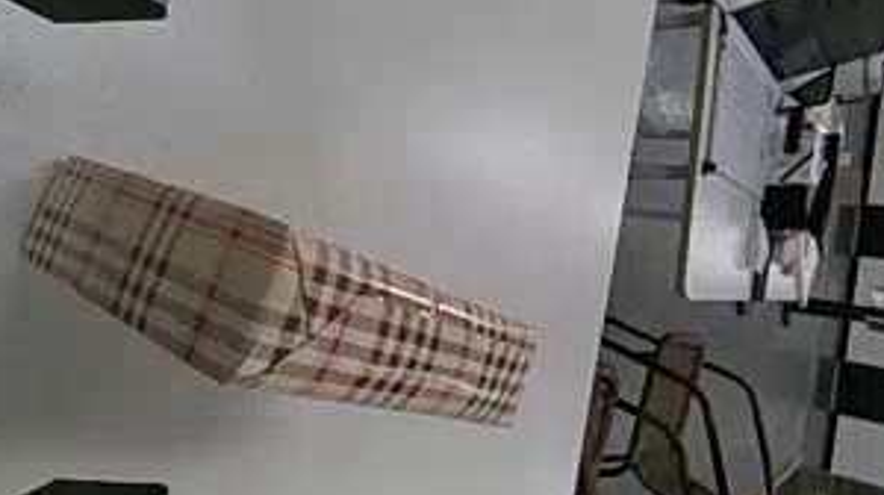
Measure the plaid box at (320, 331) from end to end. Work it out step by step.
Real span ~ 14.3 cm
Edge pixels: (33, 212), (515, 412)
Span in pixels = sqrt((515 - 33)**2 + (412 - 212)**2) = 522 px
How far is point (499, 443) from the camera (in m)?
0.385
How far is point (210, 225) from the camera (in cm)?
12.4
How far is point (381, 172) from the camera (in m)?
0.280
